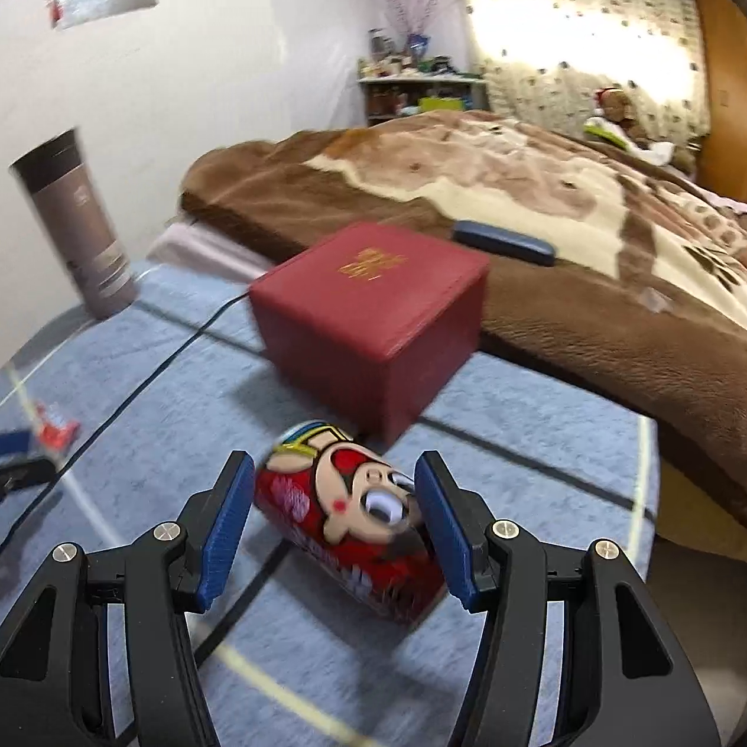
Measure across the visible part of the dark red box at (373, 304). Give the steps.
Actual span ≈ 12.1 cm
Endpoints: (302, 388), (431, 237)
Apparent span = √((431 - 302)² + (388 - 237)²) = 199 px
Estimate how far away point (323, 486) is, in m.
0.117
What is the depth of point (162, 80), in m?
0.849
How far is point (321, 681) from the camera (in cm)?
11.1
